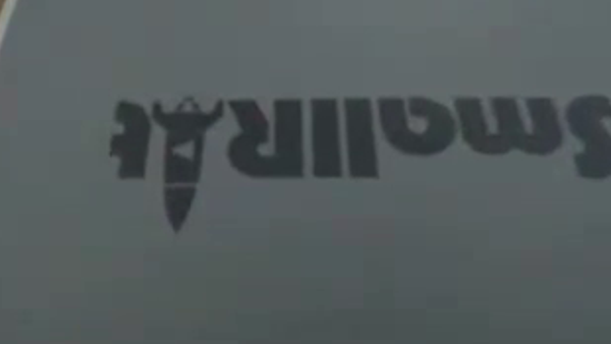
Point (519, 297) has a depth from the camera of 4.3 cm.
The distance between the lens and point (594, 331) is 4.3 cm.
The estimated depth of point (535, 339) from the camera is 4.2 cm.
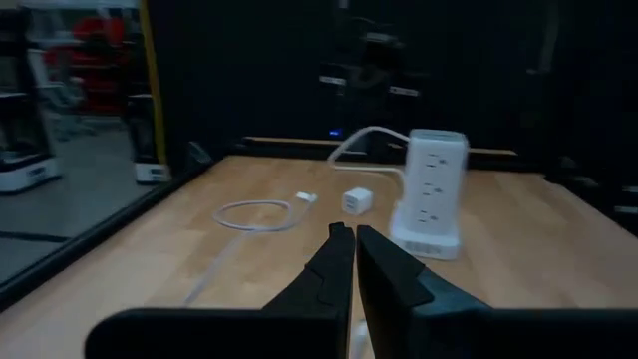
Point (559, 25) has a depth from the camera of 66.2 cm.
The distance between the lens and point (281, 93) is 124.4 cm.
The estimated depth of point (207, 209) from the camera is 52.2 cm.
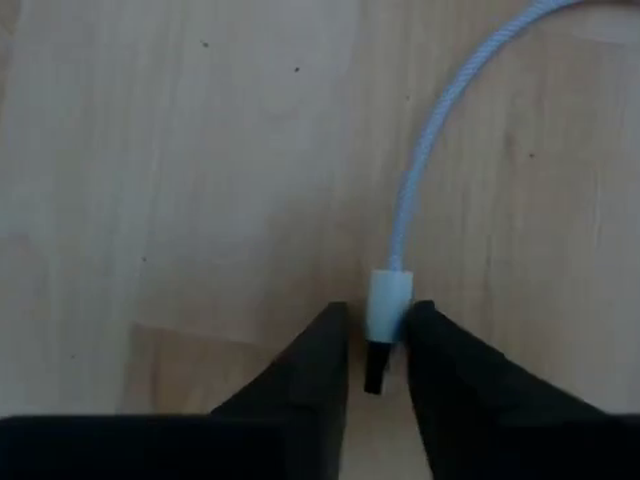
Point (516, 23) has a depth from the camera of 9.1 cm.
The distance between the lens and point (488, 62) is 9.1 cm.
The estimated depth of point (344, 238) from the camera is 9.1 cm.
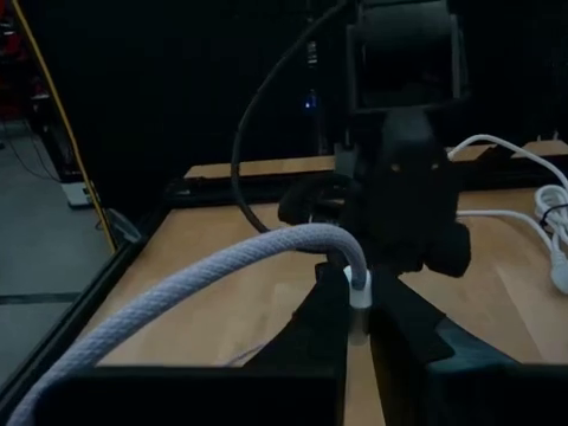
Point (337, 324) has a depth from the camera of 6.9 cm.
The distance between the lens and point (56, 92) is 129.6 cm.
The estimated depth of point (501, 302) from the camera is 39.7 cm.
